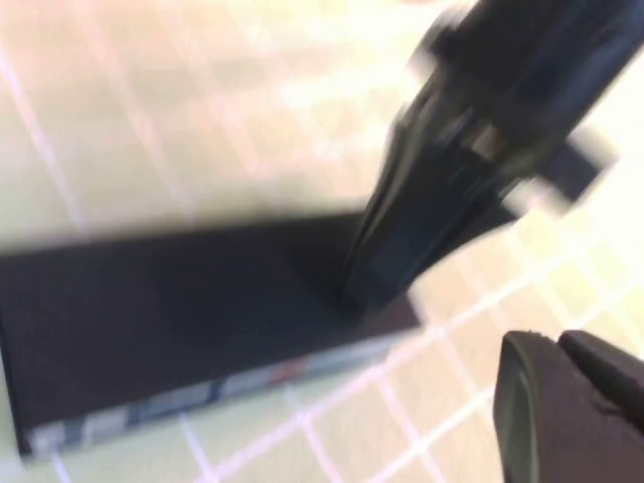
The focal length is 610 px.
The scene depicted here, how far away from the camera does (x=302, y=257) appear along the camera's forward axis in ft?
0.903

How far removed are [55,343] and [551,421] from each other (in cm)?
18.3

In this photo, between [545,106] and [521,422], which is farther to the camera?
[545,106]

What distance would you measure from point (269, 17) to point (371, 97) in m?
0.084

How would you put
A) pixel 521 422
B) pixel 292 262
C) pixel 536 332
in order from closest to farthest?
pixel 521 422
pixel 292 262
pixel 536 332

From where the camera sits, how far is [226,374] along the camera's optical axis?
0.777ft

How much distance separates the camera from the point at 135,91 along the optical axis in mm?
333

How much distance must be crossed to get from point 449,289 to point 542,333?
65 mm

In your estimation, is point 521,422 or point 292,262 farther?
point 292,262

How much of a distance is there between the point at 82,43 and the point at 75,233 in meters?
0.119

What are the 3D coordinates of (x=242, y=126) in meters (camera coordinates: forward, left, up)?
(0.346, 0.044, 0.070)

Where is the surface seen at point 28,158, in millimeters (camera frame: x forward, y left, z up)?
(293, 139, 44)

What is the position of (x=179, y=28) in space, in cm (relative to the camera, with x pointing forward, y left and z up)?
(36.7, 8.3, 13.3)

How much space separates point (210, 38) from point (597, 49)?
0.839 ft

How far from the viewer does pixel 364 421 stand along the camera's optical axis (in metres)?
0.272

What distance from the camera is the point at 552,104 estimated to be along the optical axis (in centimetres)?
18.0

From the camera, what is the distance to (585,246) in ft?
1.340

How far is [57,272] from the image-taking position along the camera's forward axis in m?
0.228

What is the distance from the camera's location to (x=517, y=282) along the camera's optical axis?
0.358m

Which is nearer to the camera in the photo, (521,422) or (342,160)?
(521,422)

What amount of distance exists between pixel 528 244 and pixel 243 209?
183mm

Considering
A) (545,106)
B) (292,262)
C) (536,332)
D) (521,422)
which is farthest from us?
(536,332)

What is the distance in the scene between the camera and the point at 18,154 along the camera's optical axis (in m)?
0.292
